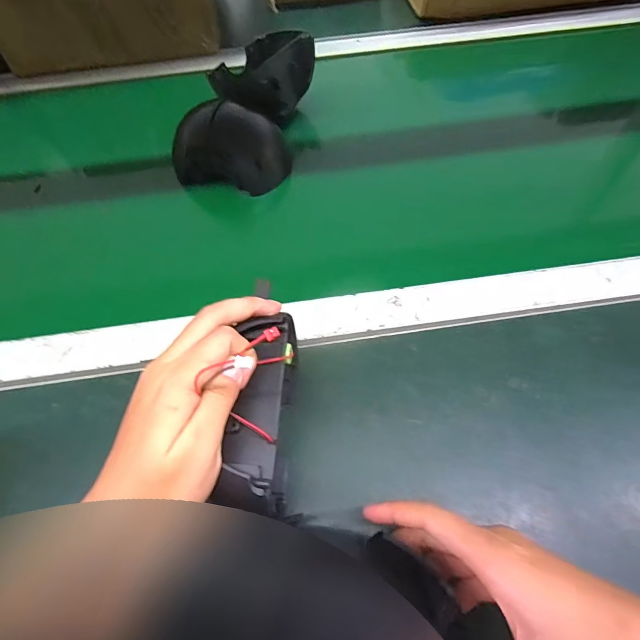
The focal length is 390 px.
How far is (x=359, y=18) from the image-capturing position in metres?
0.665

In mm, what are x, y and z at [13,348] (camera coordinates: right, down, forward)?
(-269, 25, 345)

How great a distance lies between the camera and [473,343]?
0.331m

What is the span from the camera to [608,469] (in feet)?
0.920

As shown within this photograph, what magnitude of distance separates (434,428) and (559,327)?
144mm

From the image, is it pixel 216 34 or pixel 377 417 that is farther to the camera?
pixel 216 34

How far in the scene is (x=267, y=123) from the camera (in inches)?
17.05

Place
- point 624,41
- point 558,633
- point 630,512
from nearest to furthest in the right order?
1. point 558,633
2. point 630,512
3. point 624,41

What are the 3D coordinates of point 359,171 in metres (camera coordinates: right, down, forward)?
(0.063, -0.237, 0.626)

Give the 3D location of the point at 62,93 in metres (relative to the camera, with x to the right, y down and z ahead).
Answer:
(-0.393, -0.347, 0.602)

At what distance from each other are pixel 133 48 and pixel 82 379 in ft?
1.648

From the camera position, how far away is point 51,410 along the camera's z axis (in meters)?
0.324

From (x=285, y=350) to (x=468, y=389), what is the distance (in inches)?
6.06

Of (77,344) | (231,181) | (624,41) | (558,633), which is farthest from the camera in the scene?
(624,41)

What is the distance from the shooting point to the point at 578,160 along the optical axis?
1.855 feet

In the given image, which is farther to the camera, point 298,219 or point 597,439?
point 298,219

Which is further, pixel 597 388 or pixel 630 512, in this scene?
pixel 597 388

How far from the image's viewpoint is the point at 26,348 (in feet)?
1.134

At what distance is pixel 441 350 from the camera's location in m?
0.332

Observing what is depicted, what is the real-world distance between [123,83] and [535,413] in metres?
0.715

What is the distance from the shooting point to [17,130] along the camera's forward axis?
614mm

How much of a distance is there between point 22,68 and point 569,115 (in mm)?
927

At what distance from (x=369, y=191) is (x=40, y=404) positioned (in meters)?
0.526
